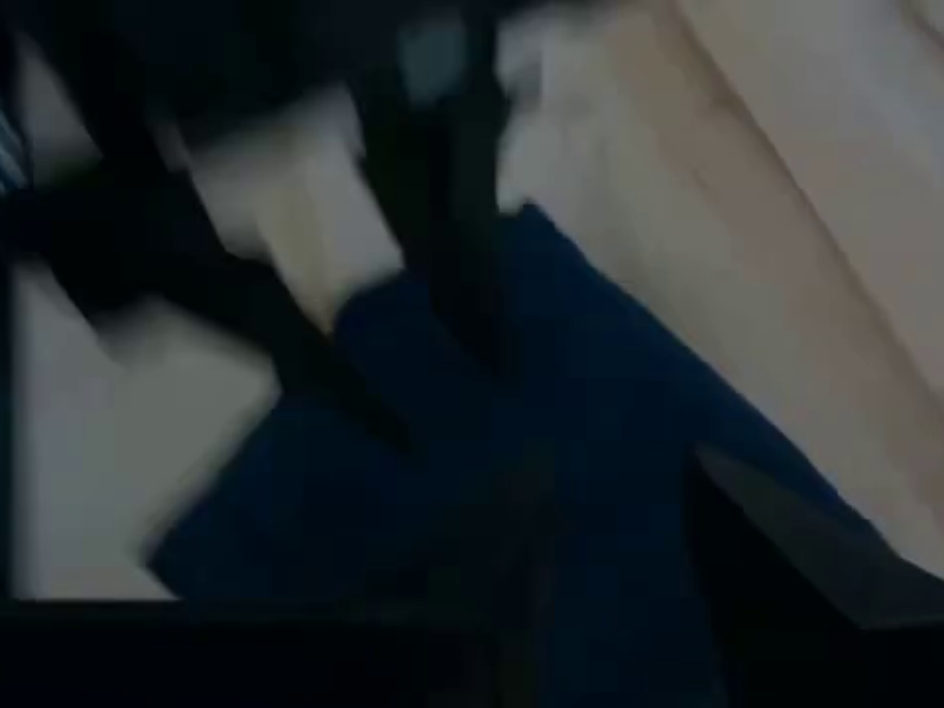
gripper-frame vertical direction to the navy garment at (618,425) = down
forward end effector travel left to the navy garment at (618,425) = 2.5 inches
